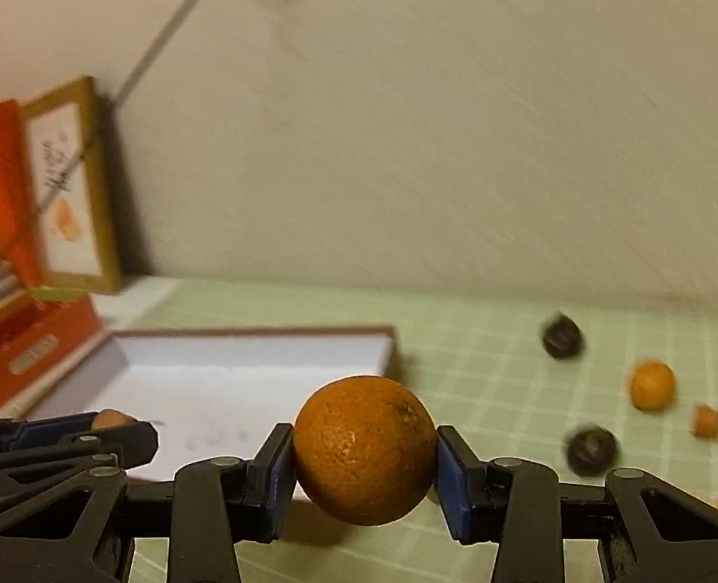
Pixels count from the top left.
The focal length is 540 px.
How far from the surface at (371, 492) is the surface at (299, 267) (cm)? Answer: Approximately 62.6 centimeters
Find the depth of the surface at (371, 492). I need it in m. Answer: Approximately 0.114 meters
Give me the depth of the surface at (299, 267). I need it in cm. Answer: Approximately 73.0 centimeters
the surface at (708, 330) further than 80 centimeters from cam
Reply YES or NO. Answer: NO
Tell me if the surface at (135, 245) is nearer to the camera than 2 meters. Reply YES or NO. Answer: YES
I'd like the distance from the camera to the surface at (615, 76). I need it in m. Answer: Approximately 0.452 meters
